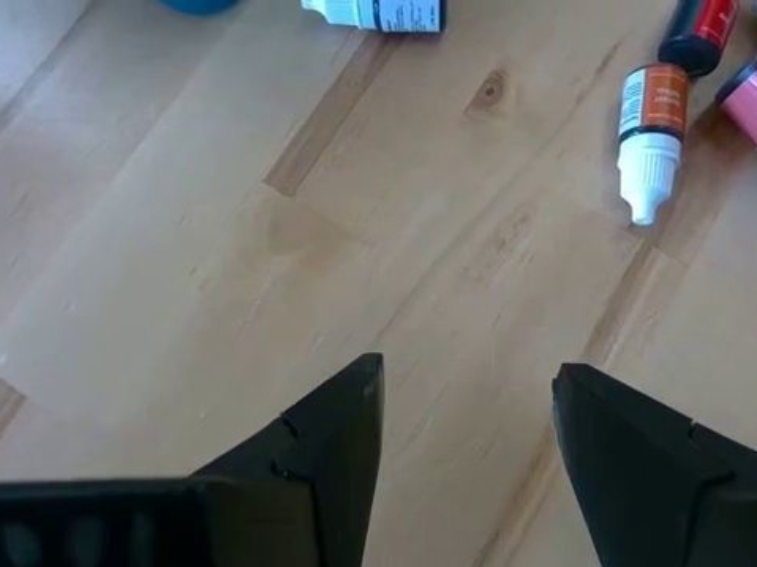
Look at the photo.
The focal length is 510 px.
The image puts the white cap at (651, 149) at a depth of 15.0 centimetres.
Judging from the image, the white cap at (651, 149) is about 2.7 centimetres long.
